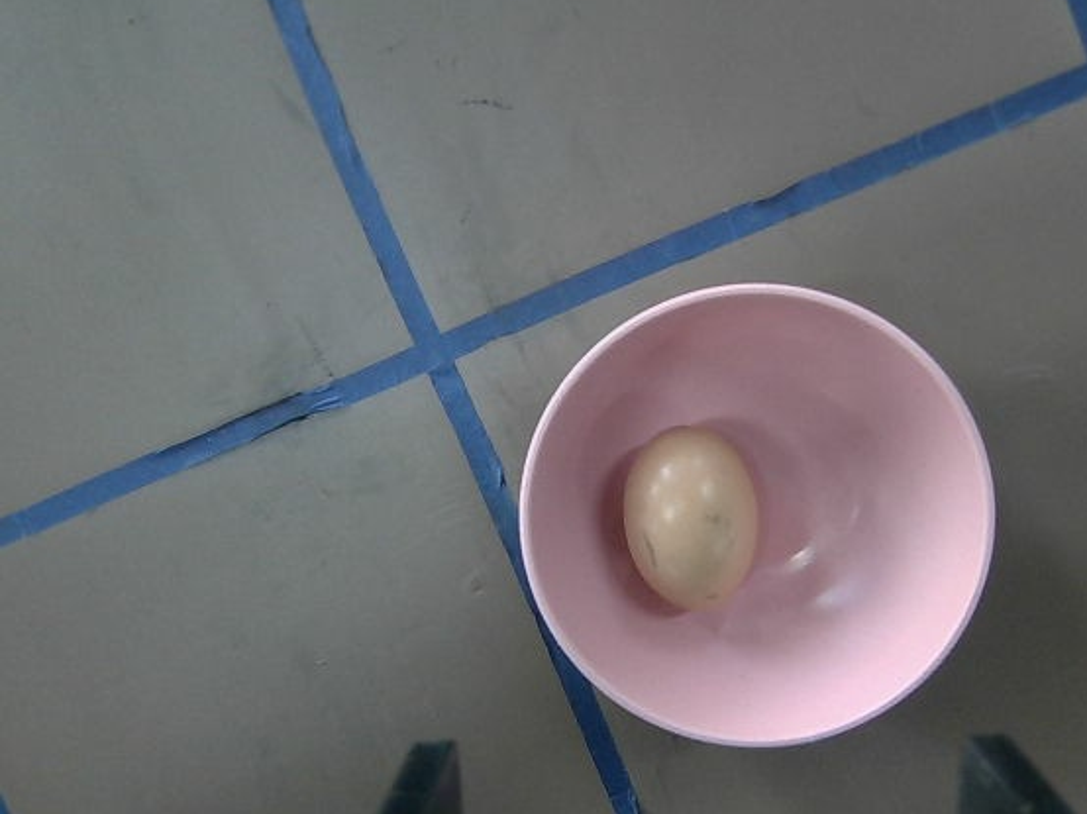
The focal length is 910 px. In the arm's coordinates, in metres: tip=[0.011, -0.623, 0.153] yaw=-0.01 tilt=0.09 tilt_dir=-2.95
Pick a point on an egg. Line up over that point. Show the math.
Egg: pixel (691, 507)
Where the gripper would land: (707, 581)
Offset right in the image ≈ -0.005 m
Offset up in the image ≈ 0.023 m
Image right, in the arm's axes = (cos(yaw), sin(yaw)) = (cos(-0.01), sin(-0.01)) = (1.000, -0.010)
Image up, in the arm's axes = (-sin(yaw), cos(yaw)) = (0.010, 1.000)
Move = offset right × image right + offset up × image up = -0.005 × (1.000, -0.010) + 0.023 × (0.010, 1.000) = (-0.005, 0.023) m
New position = tip + move = (0.011, -0.623) + (-0.005, 0.023) = (0.006, -0.600) m
Length of the move = √((-0.005)² + 0.023²) = 0.024 m
Lined up to begin with (within 0.02 m)? 0.024 ≥ 0.02, so no
